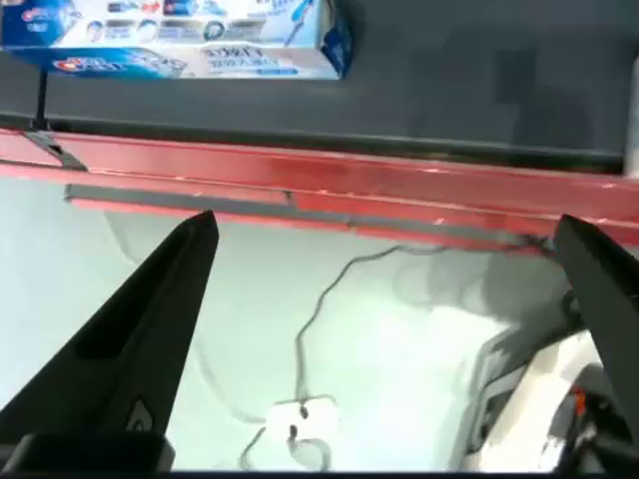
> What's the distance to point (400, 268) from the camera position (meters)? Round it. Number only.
1.03
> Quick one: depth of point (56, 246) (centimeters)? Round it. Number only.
132
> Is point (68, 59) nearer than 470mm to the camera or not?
yes
